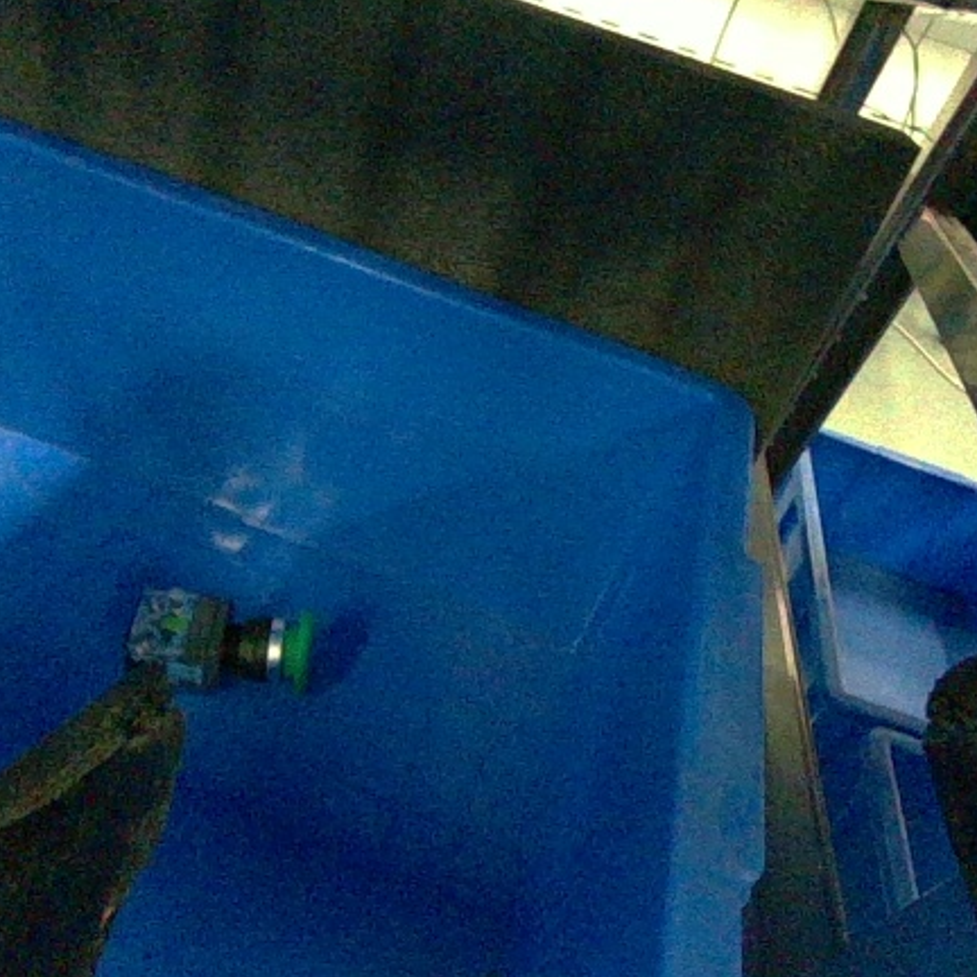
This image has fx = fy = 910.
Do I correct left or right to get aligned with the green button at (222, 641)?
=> Left.
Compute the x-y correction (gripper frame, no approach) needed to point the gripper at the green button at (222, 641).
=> Left: 4.7 inches; down: 7.2 inches.
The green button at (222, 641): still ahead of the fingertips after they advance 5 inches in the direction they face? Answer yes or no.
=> Yes.
